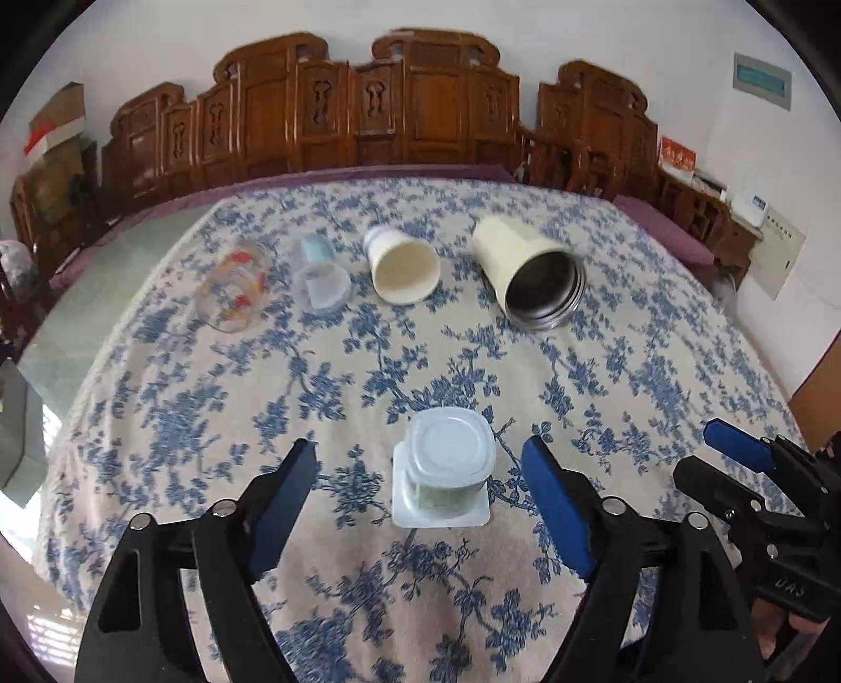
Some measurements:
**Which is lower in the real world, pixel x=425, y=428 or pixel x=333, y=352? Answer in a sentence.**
Pixel x=333, y=352 is lower.

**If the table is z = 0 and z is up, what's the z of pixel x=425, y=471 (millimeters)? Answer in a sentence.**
Its height is 60 millimetres.

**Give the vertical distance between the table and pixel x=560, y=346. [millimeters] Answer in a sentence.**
Its height is 0 millimetres.

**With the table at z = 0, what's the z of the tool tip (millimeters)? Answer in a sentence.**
I'd estimate 89 millimetres.

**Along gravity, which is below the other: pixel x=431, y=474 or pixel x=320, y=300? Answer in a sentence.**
It's pixel x=320, y=300.

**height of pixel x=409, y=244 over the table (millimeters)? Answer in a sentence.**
It's 63 millimetres up.

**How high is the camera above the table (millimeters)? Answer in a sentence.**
The camera is at 208 millimetres.

